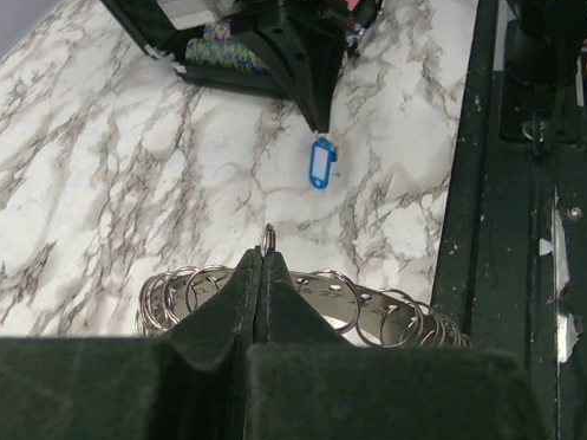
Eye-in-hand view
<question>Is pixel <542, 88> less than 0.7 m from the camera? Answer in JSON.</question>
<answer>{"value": true}</answer>
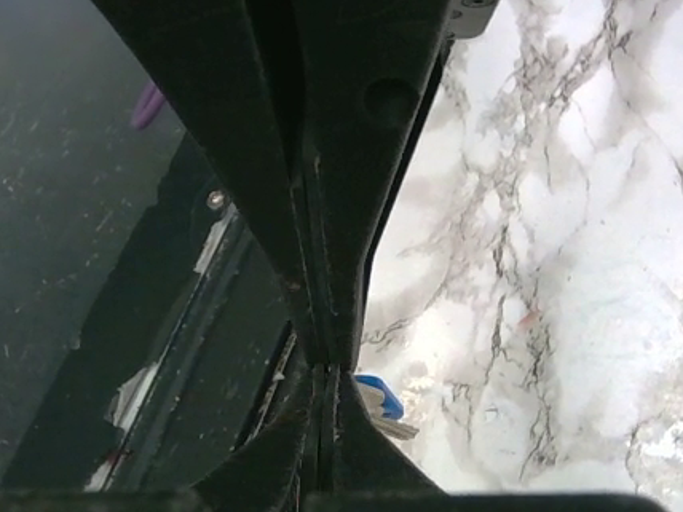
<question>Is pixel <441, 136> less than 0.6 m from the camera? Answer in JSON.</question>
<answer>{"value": true}</answer>
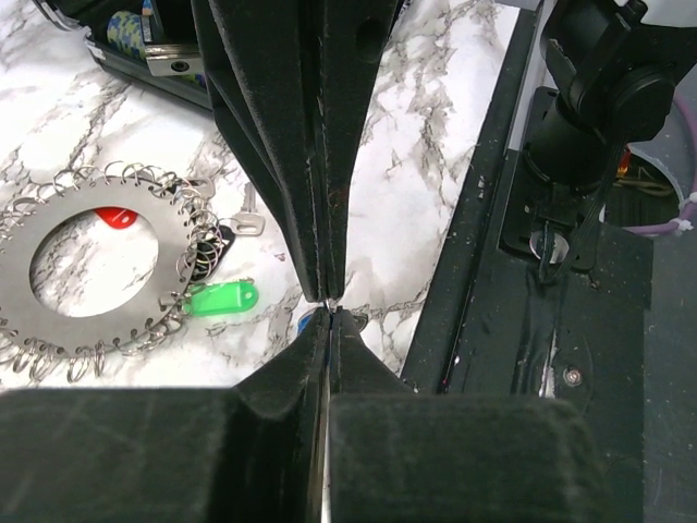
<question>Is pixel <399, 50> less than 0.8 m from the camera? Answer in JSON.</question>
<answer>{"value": true}</answer>
